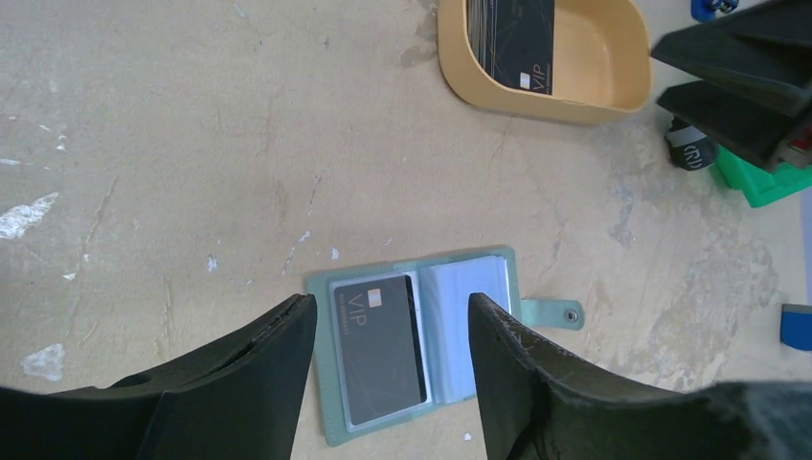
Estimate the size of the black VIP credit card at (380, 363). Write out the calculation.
Real size ≈ 8.6 cm
Edge pixels: (370, 281), (387, 414)
Size in the image = √((387 − 370)² + (414 − 281)²) = 134 px
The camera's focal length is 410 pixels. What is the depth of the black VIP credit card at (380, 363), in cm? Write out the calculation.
Depth = focal length × real size / size in the image = 410 × 8.6 / 134 = 26.3 cm
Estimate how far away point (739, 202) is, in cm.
47.2
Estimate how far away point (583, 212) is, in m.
0.359
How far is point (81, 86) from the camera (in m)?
0.208
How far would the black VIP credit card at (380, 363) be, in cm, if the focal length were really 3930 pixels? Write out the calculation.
Depth = focal length × real size / size in the image = 3930 × 8.6 / 134 = 252.2 cm
